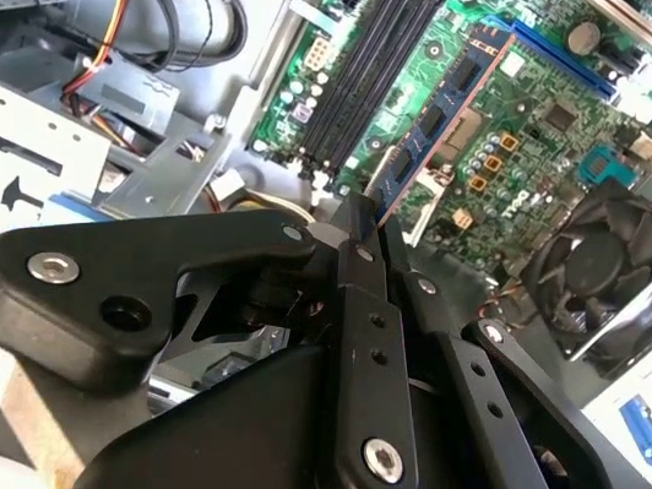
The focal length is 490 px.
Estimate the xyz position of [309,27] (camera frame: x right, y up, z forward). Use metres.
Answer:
(-0.011, 0.142, 0.316)

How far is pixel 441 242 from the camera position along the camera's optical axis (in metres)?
0.39

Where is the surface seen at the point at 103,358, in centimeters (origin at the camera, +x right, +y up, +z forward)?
(-2.9, -1.5, 6.5)

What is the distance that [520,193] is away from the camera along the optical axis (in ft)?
1.22

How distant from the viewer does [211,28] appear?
319 mm

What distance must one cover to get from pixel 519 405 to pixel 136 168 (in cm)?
23.1

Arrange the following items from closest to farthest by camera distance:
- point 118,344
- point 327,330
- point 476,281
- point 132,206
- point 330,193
point 118,344, point 327,330, point 132,206, point 330,193, point 476,281

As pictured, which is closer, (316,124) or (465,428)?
(465,428)

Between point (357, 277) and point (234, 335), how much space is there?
2.9cm

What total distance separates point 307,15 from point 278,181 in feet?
0.42

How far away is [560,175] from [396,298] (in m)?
0.30

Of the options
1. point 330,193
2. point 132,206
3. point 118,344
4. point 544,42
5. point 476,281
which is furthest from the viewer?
point 476,281

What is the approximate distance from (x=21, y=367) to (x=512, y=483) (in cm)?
6.9

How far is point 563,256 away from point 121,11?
12.12 inches

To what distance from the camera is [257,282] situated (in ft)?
0.34

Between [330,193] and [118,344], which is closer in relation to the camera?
[118,344]

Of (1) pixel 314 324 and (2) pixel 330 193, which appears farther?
(2) pixel 330 193

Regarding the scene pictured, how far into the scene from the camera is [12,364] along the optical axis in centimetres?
6.7

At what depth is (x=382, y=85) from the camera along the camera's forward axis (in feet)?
1.08

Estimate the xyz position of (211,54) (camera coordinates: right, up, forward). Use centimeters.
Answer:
(-7.9, 13.1, 33.6)

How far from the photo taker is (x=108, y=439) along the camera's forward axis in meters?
0.06

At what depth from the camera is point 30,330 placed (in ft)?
0.21

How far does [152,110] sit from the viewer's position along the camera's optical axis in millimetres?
305
